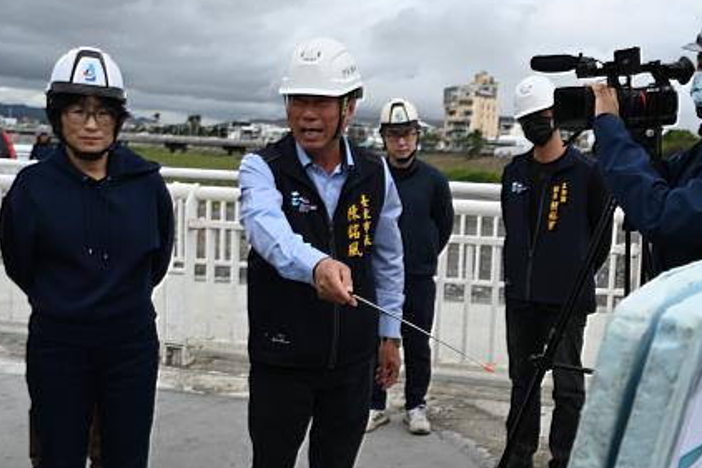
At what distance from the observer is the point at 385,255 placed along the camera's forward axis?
314 cm

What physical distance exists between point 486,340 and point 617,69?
155 inches

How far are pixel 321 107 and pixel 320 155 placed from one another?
176mm

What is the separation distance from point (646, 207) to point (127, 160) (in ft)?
6.22

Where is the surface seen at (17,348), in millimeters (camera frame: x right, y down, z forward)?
(-2587, 903, 6598)

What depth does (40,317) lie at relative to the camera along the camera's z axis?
2.97 m

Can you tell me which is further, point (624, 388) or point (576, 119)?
point (576, 119)

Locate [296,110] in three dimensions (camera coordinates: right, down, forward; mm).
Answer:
(-182, -426, 2864)

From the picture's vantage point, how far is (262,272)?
2.87 m

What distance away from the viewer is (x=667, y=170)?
2678 millimetres

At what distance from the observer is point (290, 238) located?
2.68 metres

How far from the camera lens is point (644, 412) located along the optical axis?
2.30ft

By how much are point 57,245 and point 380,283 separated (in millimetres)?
1165

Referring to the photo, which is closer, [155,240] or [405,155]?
[155,240]

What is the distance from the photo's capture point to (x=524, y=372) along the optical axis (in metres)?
4.20

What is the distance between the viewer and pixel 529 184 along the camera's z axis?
176 inches

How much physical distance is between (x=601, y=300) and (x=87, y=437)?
13.9 feet

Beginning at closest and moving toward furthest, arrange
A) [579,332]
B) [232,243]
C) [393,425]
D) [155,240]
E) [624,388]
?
[624,388], [155,240], [579,332], [393,425], [232,243]

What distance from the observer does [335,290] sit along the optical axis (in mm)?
2541

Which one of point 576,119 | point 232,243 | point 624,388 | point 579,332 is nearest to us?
point 624,388

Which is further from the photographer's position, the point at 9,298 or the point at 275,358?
the point at 9,298

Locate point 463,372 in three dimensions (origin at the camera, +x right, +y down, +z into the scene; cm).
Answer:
(83, 102, 589)

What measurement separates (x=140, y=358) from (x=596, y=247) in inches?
66.2
